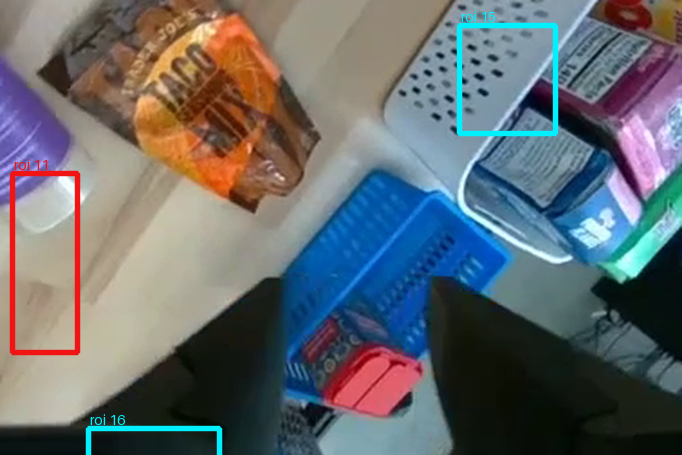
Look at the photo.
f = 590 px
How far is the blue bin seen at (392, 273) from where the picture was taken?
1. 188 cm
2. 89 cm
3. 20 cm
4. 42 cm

4.

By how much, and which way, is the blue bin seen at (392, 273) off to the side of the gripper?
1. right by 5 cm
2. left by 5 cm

1.

